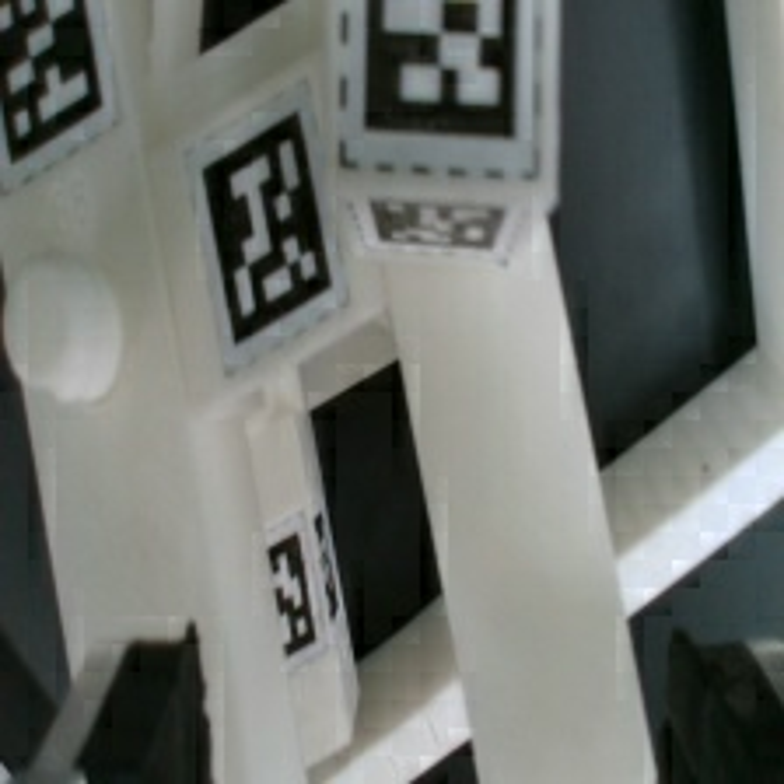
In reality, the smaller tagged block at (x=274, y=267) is 0.9 in wide.
